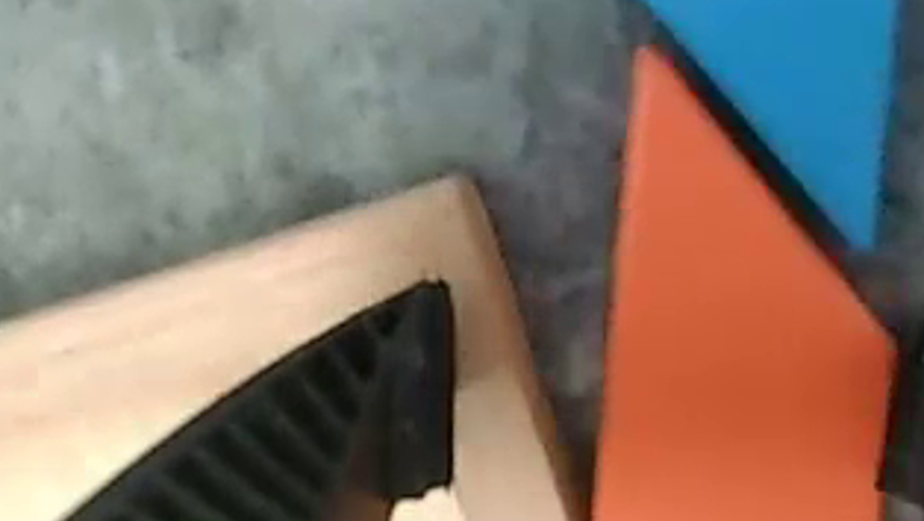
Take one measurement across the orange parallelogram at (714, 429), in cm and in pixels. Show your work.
Real size ≈ 2.5 cm
Opposite edges: (604, 420), (882, 444)
Size in the image = √((882 - 604)² + (444 - 420)²) = 279 px
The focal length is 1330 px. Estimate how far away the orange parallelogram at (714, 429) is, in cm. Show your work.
Distance from the camera = focal length · real size / size in the image = 1330 · 2.5 / 279 = 11.9 cm
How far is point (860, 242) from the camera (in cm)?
11.7
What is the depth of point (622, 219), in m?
0.121
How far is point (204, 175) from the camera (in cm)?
13.0
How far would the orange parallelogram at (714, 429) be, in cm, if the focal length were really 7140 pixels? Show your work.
Distance from the camera = focal length · real size / size in the image = 7140 · 2.5 / 279 = 64.0 cm
